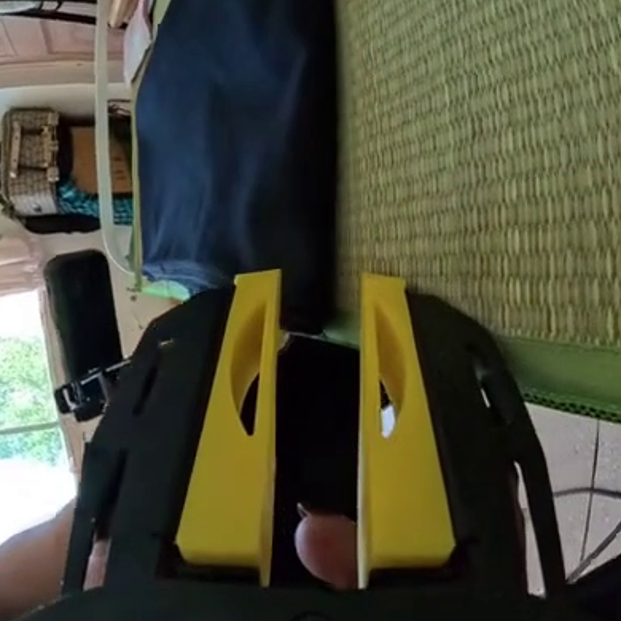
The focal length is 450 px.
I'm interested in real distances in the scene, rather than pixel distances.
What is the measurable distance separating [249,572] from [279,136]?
0.875ft

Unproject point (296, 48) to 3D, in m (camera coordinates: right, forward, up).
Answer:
(-0.009, 0.253, 0.164)

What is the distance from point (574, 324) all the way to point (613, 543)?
0.899 meters

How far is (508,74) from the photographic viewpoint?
147 mm

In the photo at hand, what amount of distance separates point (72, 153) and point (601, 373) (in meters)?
3.182

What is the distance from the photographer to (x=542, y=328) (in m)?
0.150

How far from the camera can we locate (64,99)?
238.8 centimetres

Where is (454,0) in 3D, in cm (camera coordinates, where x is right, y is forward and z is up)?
(6.4, 16.4, 13.7)

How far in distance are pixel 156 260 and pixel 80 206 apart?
2719 mm

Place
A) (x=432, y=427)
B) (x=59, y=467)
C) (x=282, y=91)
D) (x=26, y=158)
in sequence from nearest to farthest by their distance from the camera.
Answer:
(x=432, y=427) → (x=282, y=91) → (x=26, y=158) → (x=59, y=467)

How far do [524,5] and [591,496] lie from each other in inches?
36.75

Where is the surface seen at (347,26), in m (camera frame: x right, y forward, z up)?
(0.022, 0.239, 0.172)

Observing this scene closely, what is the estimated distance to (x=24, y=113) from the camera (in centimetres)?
232.8

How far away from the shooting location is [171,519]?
0.065 m

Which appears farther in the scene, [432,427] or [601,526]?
[601,526]

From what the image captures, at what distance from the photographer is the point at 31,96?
2.235 metres

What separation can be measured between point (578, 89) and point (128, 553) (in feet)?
0.570

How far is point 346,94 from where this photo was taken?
250 millimetres

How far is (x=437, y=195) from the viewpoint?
0.638ft

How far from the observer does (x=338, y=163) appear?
0.877 ft

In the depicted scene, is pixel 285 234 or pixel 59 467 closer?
pixel 285 234

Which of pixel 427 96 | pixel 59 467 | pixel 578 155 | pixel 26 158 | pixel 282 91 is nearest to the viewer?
pixel 578 155
